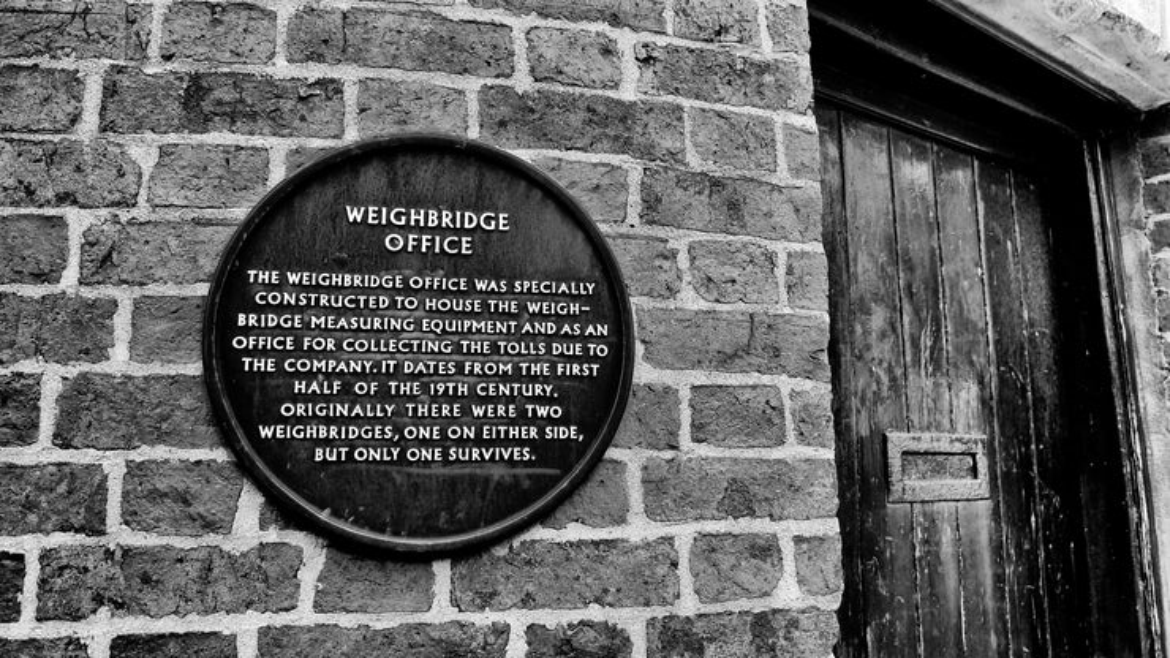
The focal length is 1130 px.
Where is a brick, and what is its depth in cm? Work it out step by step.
Pixel: (166, 579)
Endpoints: (40, 582), (296, 576)
Apparent size = sqrt((296 - 40)^2 + (582 - 576)^2) = 256 px
Real size ≈ 22.4 cm
Distance from the camera = focal length * real size / apparent size = 1130 * 22.4 / 256 = 98.9 cm
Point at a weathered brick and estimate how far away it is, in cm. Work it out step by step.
Pixel: (222, 105)
Endpoints: (101, 98), (342, 108)
Apparent size = sqrt((342 - 101)^2 + (108 - 98)^2) = 241 px
Real size ≈ 22.5 cm
Distance from the camera = focal length * real size / apparent size = 1130 * 22.5 / 241 = 105.5 cm
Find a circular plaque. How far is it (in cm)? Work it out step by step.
Pixel: (419, 344)
Endpoints: (204, 334), (631, 353)
Apparent size = sqrt((631 - 204)^2 + (353 - 334)^2) = 427 px
Real size ≈ 40.2 cm
Distance from the camera = focal length * real size / apparent size = 1130 * 40.2 / 427 = 106.4 cm
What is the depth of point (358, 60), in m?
1.09
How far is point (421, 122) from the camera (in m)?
1.10
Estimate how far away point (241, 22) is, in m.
1.07
